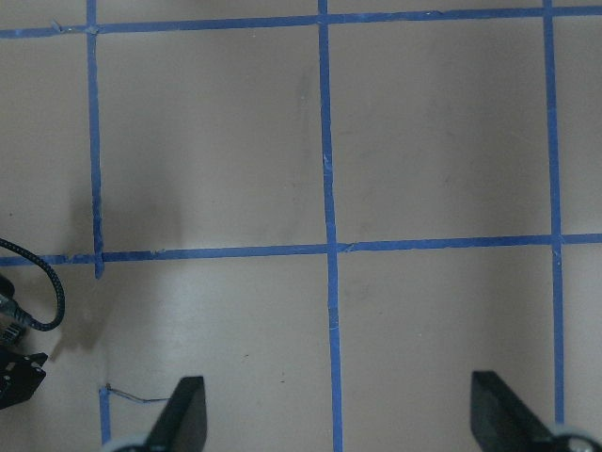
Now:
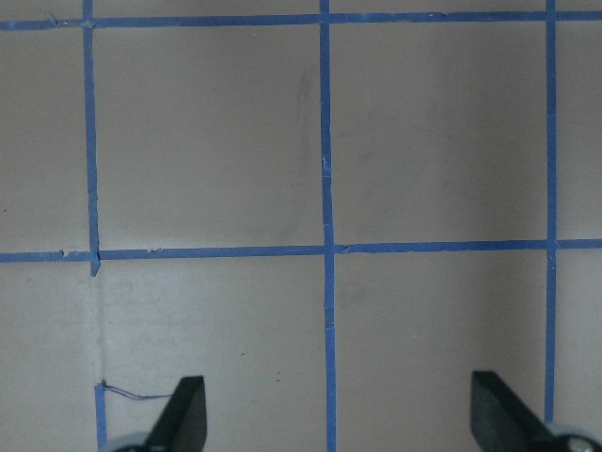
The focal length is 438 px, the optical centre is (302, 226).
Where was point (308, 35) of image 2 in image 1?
[307, 35]
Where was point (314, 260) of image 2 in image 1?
[317, 259]
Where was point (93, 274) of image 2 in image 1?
[97, 276]
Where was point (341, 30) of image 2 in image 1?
[340, 30]
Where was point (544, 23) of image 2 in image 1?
[541, 18]
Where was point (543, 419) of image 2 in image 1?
[552, 420]
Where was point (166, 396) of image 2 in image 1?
[169, 398]
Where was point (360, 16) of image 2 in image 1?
[358, 16]
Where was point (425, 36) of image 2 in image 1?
[423, 34]
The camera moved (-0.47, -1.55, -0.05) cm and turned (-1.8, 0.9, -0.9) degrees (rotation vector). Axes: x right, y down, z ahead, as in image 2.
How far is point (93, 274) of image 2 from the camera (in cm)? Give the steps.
Same point in image 1: (97, 276)
Lens distortion: small
Corrected for the turn = (97, 276) rotated by (1.8, -0.9, 0.9) degrees = (89, 259)
Parallax in y = 259 − 274 = -15 px
Pixels from centre = 259 − 226 = 33 px
Depth = (focal length × move down − pixels from centre × move ahead) ÷ parallax = (438 × (-1.55) − 33 × (-0.05)) ÷ (-15) = (-678.9 − (-1.65)) ÷ (-15) = -677.25 ÷ (-15) = 45.1 cm
